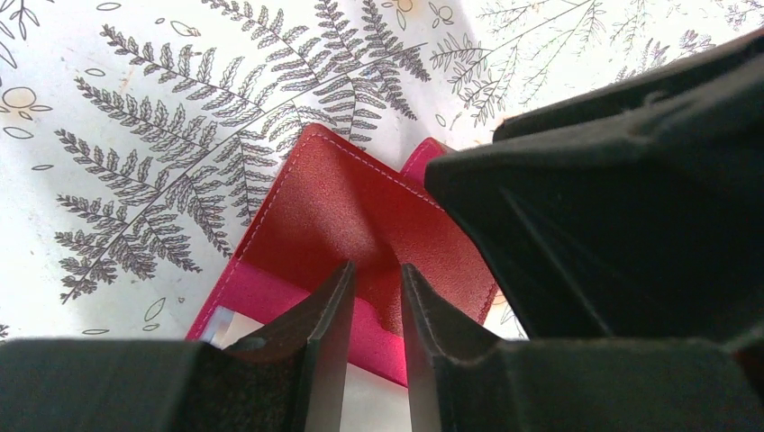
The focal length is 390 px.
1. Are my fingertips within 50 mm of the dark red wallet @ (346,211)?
yes
